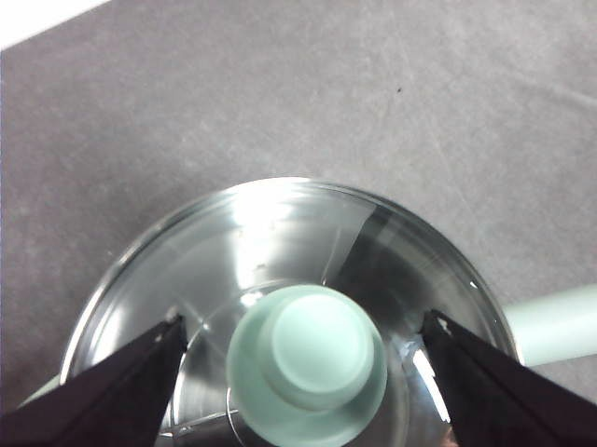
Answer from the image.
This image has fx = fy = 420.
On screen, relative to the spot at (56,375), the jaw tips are higher.
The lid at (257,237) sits 2.8 in from the gripper's fingertips.
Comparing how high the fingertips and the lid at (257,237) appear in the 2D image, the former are lower.
